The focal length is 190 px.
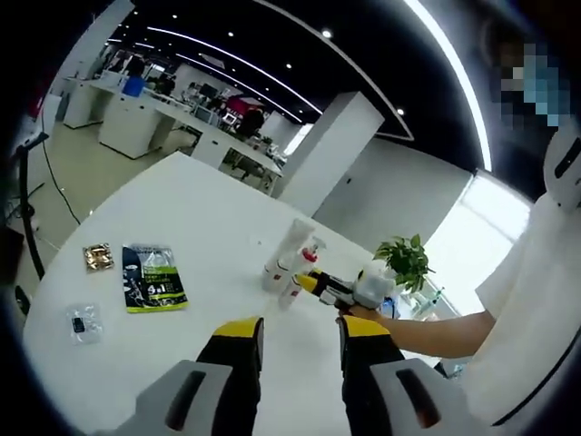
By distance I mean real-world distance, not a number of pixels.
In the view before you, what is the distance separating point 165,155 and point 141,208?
288.3 centimetres

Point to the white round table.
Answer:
(181, 200)

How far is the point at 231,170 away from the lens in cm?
322.7

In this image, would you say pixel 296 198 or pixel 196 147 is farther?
pixel 296 198

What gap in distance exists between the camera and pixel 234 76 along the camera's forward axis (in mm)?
4325

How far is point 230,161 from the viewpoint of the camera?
3200mm

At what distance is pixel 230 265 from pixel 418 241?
1.084 meters

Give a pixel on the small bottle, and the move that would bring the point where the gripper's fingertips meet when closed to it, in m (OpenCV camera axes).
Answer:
(290, 291), offset (-0.016, 0.087, 0.298)

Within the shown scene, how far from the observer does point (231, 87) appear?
466.4 centimetres

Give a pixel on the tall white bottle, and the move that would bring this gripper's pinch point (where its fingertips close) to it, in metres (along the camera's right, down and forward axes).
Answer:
(295,239), offset (-0.006, -0.031, 0.316)

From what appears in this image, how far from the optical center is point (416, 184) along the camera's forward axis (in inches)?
99.80

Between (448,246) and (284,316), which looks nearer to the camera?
(284,316)

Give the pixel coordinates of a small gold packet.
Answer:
(98, 256)

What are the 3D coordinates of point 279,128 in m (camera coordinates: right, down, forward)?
(-0.600, -3.061, 5.155)

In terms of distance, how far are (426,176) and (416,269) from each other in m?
2.256

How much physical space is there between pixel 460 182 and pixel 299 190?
2.484 metres

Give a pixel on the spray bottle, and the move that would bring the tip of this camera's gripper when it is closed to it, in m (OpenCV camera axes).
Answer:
(313, 254), offset (0.038, 0.008, 0.338)

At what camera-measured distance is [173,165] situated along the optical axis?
2.228 feet

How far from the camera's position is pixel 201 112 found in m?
2.492

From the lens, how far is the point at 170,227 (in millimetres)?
400

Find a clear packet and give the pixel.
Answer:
(83, 322)

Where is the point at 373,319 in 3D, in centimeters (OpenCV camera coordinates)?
(15.3, 18.2, 34.5)

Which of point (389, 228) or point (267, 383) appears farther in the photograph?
point (389, 228)
